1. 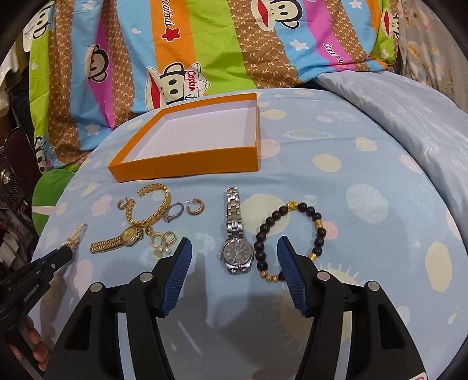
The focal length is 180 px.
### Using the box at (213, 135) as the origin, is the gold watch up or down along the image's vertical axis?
down

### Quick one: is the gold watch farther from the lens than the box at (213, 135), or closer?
closer

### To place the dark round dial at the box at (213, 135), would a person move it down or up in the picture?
up

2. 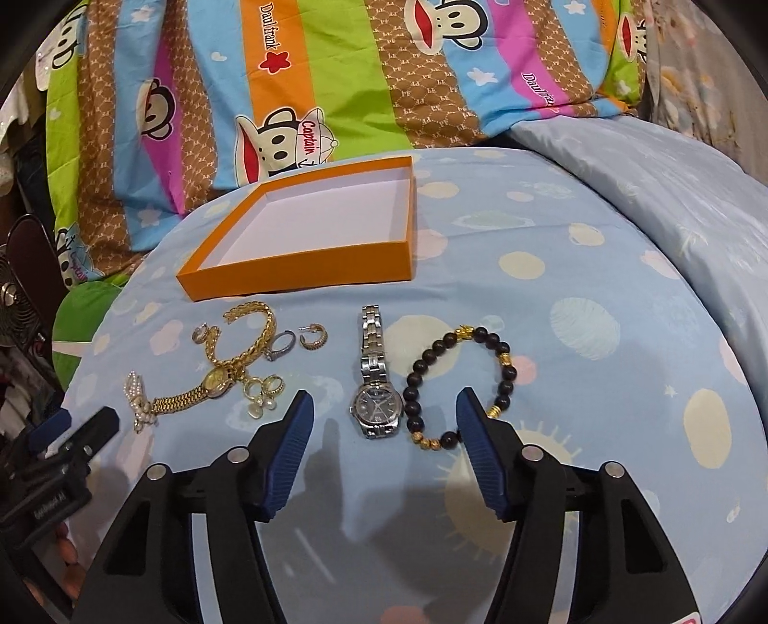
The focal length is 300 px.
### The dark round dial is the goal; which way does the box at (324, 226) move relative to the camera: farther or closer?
closer

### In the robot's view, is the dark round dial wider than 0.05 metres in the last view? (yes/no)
No

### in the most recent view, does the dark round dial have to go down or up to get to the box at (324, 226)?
up

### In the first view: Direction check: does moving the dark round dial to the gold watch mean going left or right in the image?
left

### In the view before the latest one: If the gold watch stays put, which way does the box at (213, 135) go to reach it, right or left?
left

